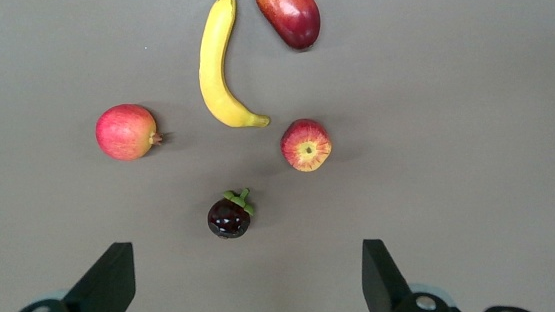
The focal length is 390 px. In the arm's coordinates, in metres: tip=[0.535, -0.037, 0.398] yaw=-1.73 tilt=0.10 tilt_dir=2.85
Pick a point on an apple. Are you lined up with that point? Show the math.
Apple: pixel (306, 144)
Spot straight below the gripper: (271, 93)
Offset right in the image ≈ 0.046 m
Offset up in the image ≈ -0.059 m
Image right, in the arm's axes = (cos(yaw), sin(yaw)) = (cos(-1.73), sin(-1.73)) = (-0.159, -0.987)
Image up, in the arm's axes = (-sin(yaw), cos(yaw)) = (0.987, -0.159)
Move = offset right · image right + offset up · image up = 0.046 · (-0.159, -0.987) + (-0.059) · (0.987, -0.159) = (-0.066, -0.036) m
Goal = tip + move = (0.535, -0.037) + (-0.066, -0.036) = (0.469, -0.073) m
Distance to move = √((-0.066)² + (-0.036)²) = 0.075 m
Lined up (within 0.02 m)? 0.075 ≥ 0.02, so no
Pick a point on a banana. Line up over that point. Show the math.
Banana: pixel (224, 106)
Spot straight below the gripper: (271, 93)
Offset right in the image ≈ -0.066 m
Offset up in the image ≈ -0.013 m
Image right, in the arm's axes = (cos(yaw), sin(yaw)) = (cos(-1.73), sin(-1.73)) = (-0.159, -0.987)
Image up, in the arm's axes = (-sin(yaw), cos(yaw)) = (0.987, -0.159)
Move = offset right · image right + offset up · image up = -0.066 · (-0.159, -0.987) + (-0.013) · (0.987, -0.159) = (-0.002, 0.067) m
Goal = tip + move = (0.535, -0.037) + (-0.002, 0.067) = (0.533, 0.030) m
Distance to move = √((-0.002)² + 0.067²) = 0.067 m
Lined up before moving (within 0.02 m)? 0.067 ≥ 0.02, so no
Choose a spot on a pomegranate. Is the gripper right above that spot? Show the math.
Pomegranate: pixel (126, 128)
Spot straight below the gripper: (271, 93)
Offset right in the image ≈ -0.190 m
Offset up in the image ≈ -0.033 m
Image right, in the arm's axes = (cos(yaw), sin(yaw)) = (cos(-1.73), sin(-1.73)) = (-0.159, -0.987)
Image up, in the arm's axes = (-sin(yaw), cos(yaw)) = (0.987, -0.159)
Move = offset right · image right + offset up · image up = -0.190 · (-0.159, -0.987) + (-0.033) · (0.987, -0.159) = (-0.002, 0.193) m
Goal = tip + move = (0.535, -0.037) + (-0.002, 0.193) = (0.533, 0.156) m
Distance to move = √((-0.002)² + 0.193²) = 0.193 m
Lined up (within 0.02 m)? 0.193 ≥ 0.02, so no
